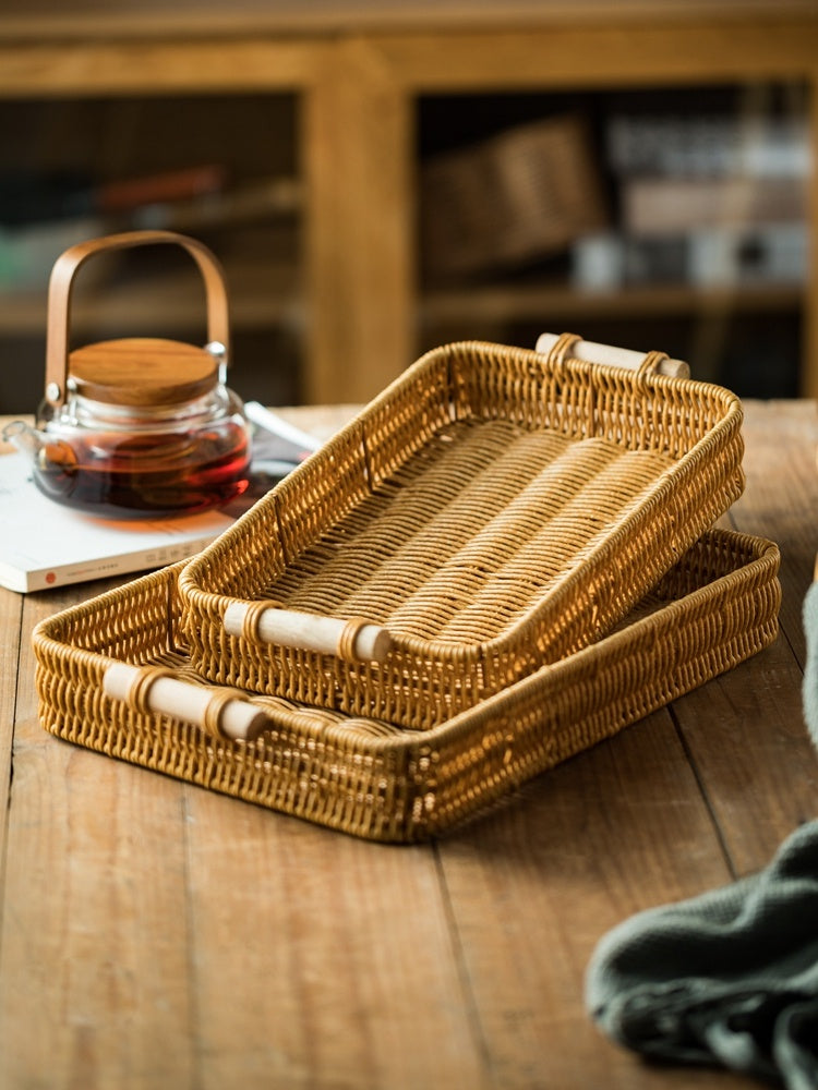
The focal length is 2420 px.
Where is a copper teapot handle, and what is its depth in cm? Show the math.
Position in the image: (120, 242)
Opposite edges: (48, 325), (218, 262)
Size in the image = sqrt((218 - 48)**2 + (325 - 262)**2) = 181 px
Real size ~ 11.9 cm
Depth = focal length * real size / size in the image = 2420 * 11.9 / 181 = 159.1 cm
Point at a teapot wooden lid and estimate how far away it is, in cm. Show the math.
Position in the image: (142, 372)
Opposite edges: (69, 371), (217, 372)
Size in the image = sqrt((217 - 69)**2 + (372 - 371)**2) = 148 px
Real size ~ 9.9 cm
Depth = focal length * real size / size in the image = 2420 * 9.9 / 148 = 161.9 cm
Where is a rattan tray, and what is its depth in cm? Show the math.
Position in the image: (372, 749)
Opposite edges: (45, 727), (770, 640)
Size in the image = sqrt((770 - 45)**2 + (727 - 640)**2) = 730 px
Real size ~ 40.1 cm
Depth = focal length * real size / size in the image = 2420 * 40.1 / 730 = 132.9 cm
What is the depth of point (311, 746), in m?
1.275
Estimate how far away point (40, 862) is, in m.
1.266
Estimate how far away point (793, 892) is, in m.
1.180
